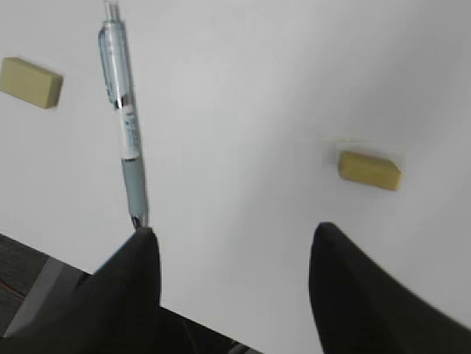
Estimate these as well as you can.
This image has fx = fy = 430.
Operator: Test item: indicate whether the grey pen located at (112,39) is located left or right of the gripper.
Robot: left
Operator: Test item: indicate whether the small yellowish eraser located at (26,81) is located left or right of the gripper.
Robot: left
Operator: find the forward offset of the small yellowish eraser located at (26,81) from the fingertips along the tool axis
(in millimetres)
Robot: 154 millimetres
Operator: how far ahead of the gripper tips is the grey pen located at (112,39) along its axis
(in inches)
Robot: 5.9 inches
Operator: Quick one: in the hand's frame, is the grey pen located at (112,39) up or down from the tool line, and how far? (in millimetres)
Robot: up: 39 millimetres
